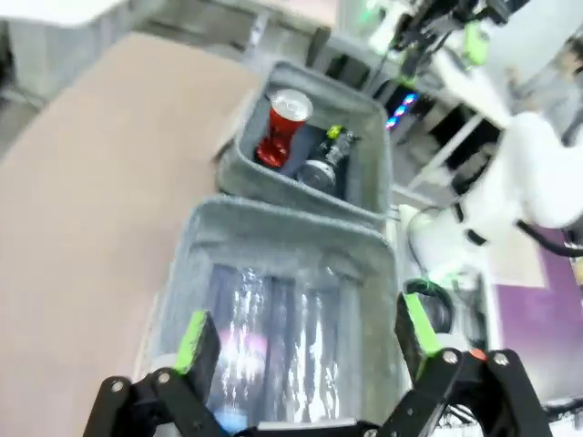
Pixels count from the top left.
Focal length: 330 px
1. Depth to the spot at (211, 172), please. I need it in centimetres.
Approximately 45.2cm.
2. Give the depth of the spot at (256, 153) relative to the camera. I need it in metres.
Approximately 0.477m.
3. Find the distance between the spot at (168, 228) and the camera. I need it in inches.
Approximately 15.0in.
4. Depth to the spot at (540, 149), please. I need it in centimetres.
Approximately 42.9cm.
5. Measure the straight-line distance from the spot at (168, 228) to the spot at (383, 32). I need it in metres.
Approximately 1.377m.
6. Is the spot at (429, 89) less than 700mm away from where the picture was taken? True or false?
False.
